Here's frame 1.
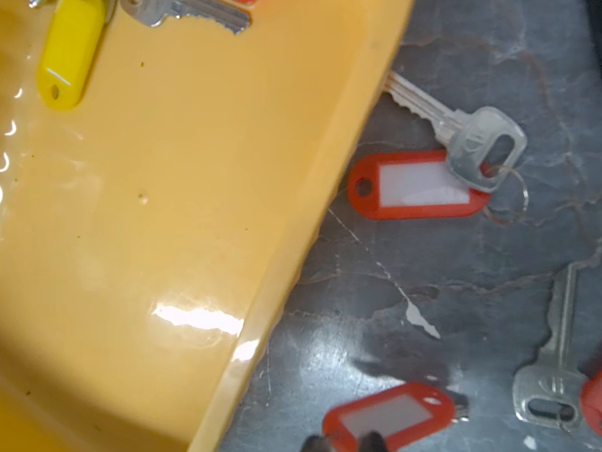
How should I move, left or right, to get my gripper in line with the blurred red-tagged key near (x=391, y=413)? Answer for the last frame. right
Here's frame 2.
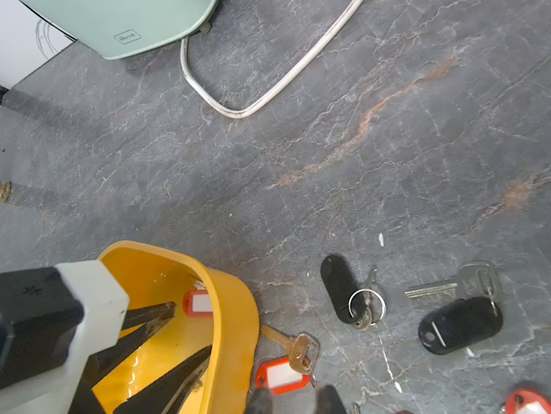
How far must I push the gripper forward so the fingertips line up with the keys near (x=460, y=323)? 82 millimeters
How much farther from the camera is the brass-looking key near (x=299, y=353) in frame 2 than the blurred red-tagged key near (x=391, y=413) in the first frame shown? 118 millimeters
